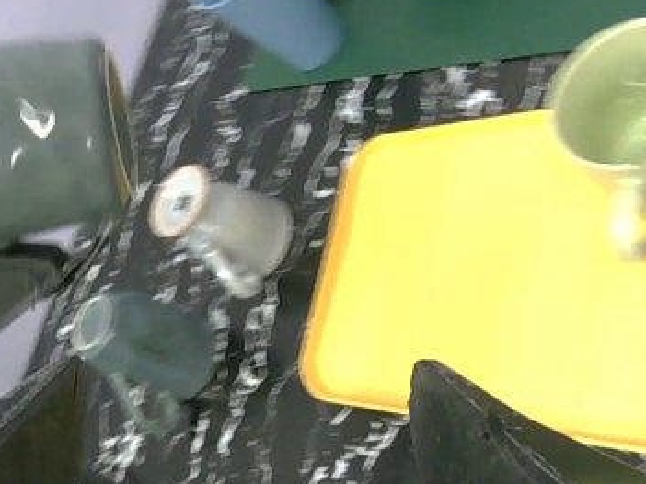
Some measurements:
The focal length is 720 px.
**Based on this wrist cam shot, is the dark grey mug at 17,144 left of where the TCP is now?**
yes

**If the gripper were to line up with the orange tray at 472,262, would it shift left or right?**
right

**Tool tip moves 40 centimetres along its heading. Still short of the orange tray afterwards?**
no

**How far does the dark grey mug at 17,144 lie from the point of view of this shot in centimeters? A rough figure will do. Say it as you would aloud.**
twenty-nine centimetres

